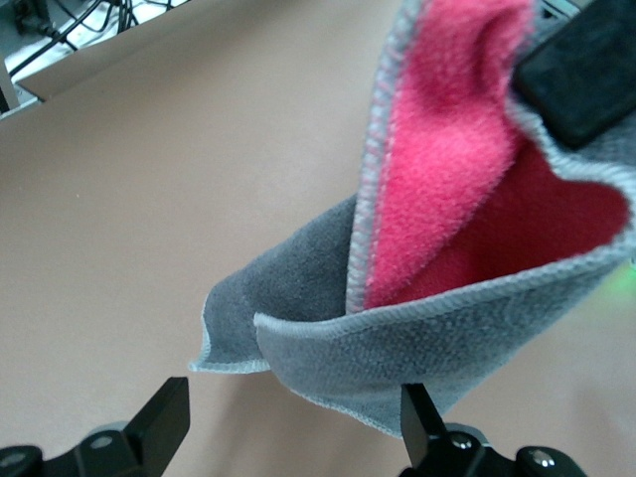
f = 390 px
[request] What's the straight distance from point (322, 367) over to point (455, 131) in centimetres?
[reply] 9.4
[request] Along the optical axis, what's the offset from point (366, 279) to point (74, 388) in centimetres?
[reply] 19.5
[request] What's the distance from my viewpoint to point (455, 353) in centimetres?
[reply] 12.0
[request] Quick one: depth of point (529, 130) in centimetres?
[reply] 10.2
[request] What's the distance between point (455, 353) and point (388, 291) in centimetres?
[reply] 2.8
